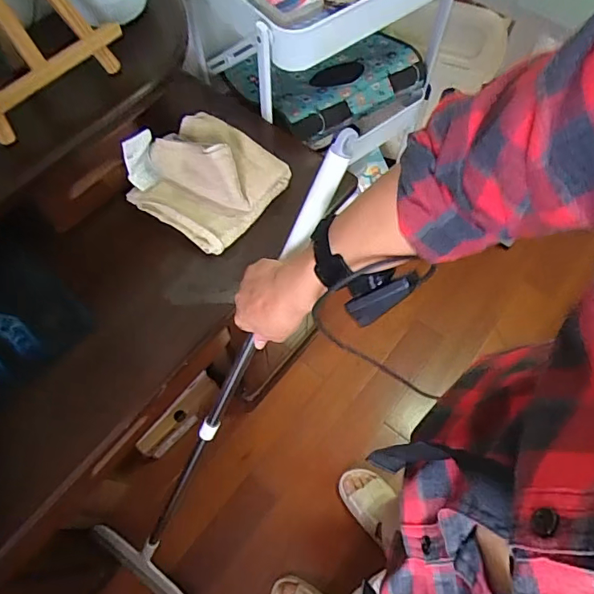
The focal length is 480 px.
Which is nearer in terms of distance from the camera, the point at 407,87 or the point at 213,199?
the point at 213,199

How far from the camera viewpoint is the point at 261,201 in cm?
72.0

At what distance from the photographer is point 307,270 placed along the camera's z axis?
44.4cm

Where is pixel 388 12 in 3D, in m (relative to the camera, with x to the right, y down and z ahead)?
(0.145, -0.453, 0.771)

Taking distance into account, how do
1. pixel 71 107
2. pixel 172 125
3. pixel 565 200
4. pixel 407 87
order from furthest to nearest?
pixel 407 87 → pixel 172 125 → pixel 71 107 → pixel 565 200

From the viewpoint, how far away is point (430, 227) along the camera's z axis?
33.3 cm

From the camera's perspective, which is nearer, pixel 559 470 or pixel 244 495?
pixel 559 470

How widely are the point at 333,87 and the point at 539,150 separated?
0.78 meters

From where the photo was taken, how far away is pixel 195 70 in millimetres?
917

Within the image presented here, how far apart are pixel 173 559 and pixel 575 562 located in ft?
3.42

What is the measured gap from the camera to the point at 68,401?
2.029 ft

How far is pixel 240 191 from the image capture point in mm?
701

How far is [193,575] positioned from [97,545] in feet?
0.70

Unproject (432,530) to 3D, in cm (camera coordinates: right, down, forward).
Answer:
(10.4, 17.9, 37.2)

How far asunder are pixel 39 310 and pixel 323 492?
85.9 centimetres

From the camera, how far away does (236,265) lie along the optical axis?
0.71 m

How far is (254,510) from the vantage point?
3.768 ft

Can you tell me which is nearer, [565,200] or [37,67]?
[565,200]

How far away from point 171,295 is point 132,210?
0.512 ft

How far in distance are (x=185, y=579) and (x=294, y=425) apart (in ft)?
1.37

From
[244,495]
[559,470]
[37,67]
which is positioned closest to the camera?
[559,470]

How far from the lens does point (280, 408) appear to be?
3.997 ft

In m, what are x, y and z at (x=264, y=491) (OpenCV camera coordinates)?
(-0.079, 0.473, 1.175)
